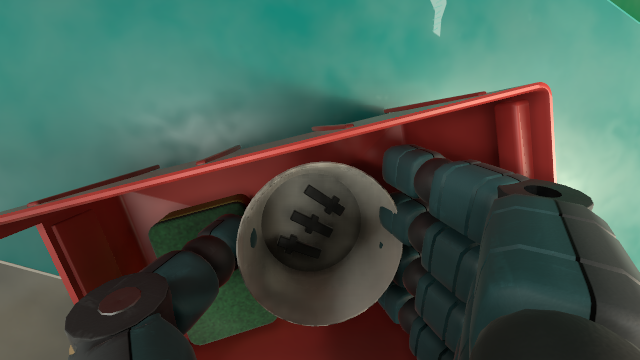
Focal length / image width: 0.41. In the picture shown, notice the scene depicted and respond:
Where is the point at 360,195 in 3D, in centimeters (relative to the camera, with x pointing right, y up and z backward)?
(2.6, -1.0, -18.1)

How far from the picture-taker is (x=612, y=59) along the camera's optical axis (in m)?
0.249

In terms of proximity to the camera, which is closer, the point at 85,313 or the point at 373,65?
the point at 85,313

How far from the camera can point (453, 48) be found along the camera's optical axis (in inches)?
8.86

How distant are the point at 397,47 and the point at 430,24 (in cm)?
3.2

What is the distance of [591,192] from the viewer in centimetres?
27.2

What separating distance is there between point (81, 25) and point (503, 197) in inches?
10.20

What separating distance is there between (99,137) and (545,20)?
0.363 metres

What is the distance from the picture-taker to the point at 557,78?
24.4cm

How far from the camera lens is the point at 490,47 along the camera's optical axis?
230 mm

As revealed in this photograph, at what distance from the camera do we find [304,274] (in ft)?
0.622

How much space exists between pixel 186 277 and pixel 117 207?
0.121m

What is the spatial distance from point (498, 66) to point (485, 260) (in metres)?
0.232

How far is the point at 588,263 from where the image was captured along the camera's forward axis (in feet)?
0.179

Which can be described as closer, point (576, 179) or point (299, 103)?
point (299, 103)

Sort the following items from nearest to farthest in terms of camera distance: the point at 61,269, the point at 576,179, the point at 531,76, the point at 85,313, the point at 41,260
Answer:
1. the point at 85,313
2. the point at 61,269
3. the point at 41,260
4. the point at 531,76
5. the point at 576,179

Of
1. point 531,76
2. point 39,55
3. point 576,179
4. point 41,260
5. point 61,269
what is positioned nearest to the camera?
point 61,269

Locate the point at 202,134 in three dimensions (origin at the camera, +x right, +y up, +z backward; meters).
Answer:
(-0.088, 0.034, -0.207)

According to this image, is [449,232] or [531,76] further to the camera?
[531,76]

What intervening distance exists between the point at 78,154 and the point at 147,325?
0.557 ft

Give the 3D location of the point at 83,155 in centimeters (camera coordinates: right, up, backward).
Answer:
(-16.8, 1.7, -19.7)

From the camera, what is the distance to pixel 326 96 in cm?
21.6

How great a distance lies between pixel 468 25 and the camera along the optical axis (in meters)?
0.223
